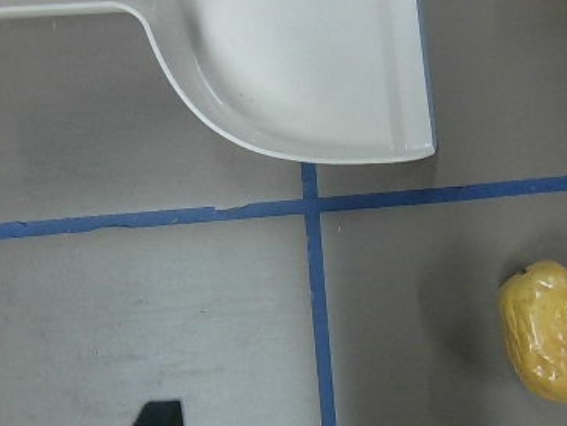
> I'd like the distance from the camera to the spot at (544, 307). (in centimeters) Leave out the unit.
43.2
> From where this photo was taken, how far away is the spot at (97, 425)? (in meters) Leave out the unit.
0.482
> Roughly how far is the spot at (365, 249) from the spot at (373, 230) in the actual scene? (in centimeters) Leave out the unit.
1.4
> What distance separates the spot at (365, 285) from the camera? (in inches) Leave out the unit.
18.8
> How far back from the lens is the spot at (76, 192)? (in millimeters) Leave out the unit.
494
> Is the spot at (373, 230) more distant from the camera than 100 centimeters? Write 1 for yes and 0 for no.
0
